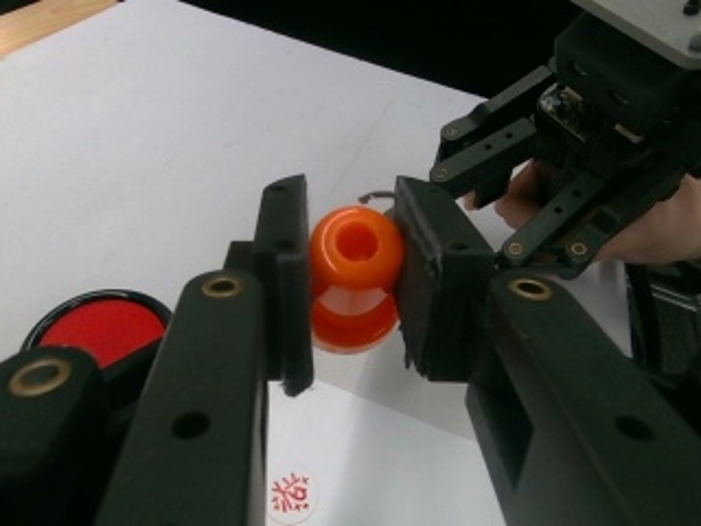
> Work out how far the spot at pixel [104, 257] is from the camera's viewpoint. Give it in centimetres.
25
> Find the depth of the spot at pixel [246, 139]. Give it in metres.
0.35
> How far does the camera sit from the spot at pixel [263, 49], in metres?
0.45
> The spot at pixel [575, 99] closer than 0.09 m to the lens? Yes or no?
no
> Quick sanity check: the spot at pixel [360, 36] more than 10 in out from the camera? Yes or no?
yes
